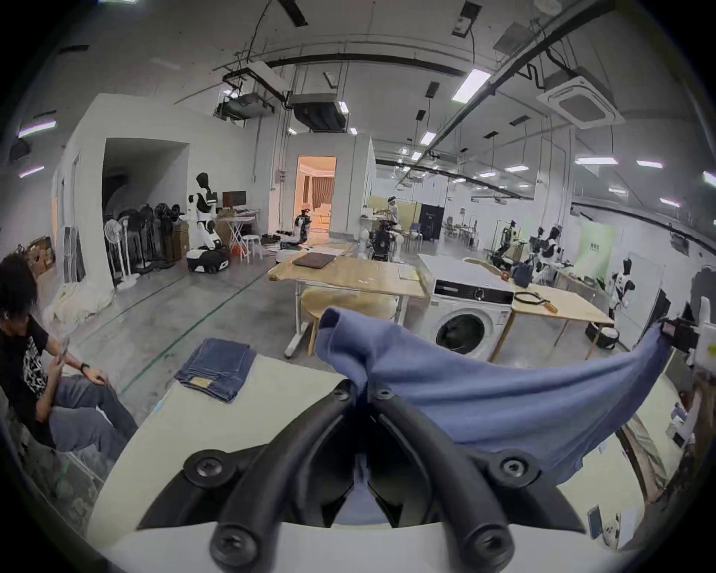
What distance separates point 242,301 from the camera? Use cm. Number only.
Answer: 228
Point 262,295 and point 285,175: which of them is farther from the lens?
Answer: point 285,175
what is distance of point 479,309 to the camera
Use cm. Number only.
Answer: 118
